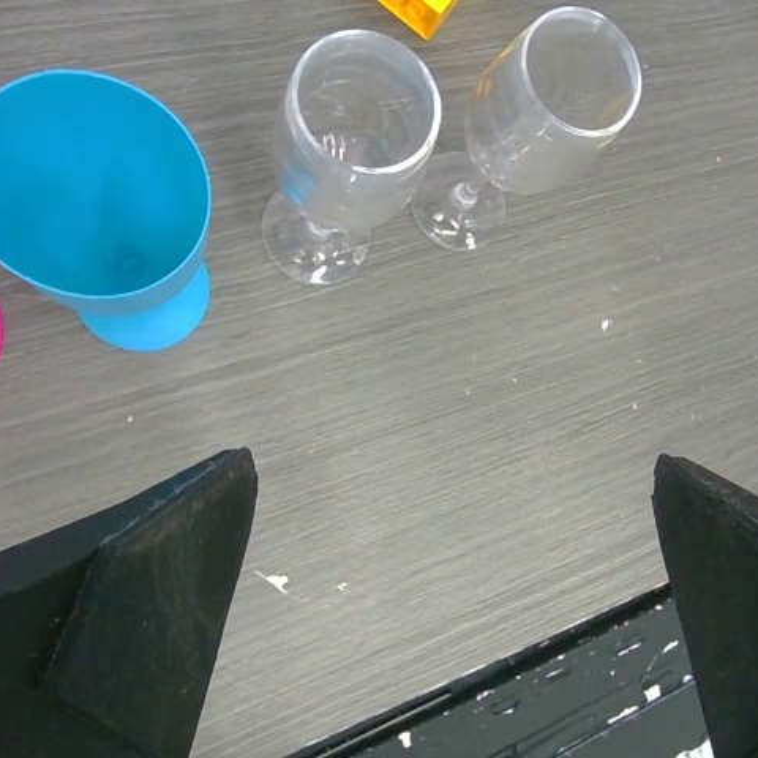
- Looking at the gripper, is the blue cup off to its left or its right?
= left
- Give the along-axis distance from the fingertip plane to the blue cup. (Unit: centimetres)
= 17.7
